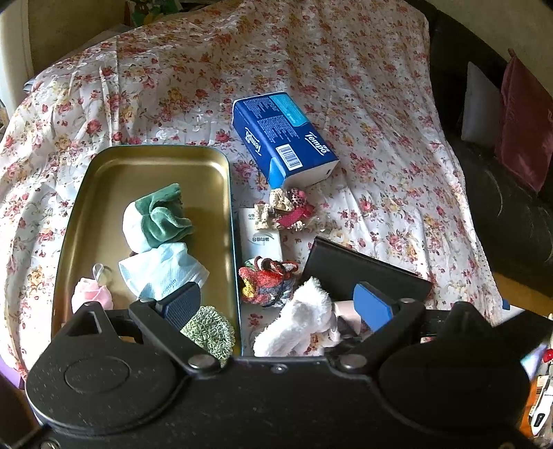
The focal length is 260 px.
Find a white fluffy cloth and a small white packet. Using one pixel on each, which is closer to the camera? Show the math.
White fluffy cloth: pixel (301, 318), depth ≈ 24.3 cm
Small white packet: pixel (263, 238), depth ≈ 30.7 cm
Comparison: 24.3 < 30.7
Closer to the camera: white fluffy cloth
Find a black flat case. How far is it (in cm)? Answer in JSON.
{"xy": [363, 266], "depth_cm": 28.5}
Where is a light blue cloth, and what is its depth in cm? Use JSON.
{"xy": [162, 269], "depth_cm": 22.4}
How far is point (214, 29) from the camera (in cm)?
49.5
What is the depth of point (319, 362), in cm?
6.1
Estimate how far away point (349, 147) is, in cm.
45.2
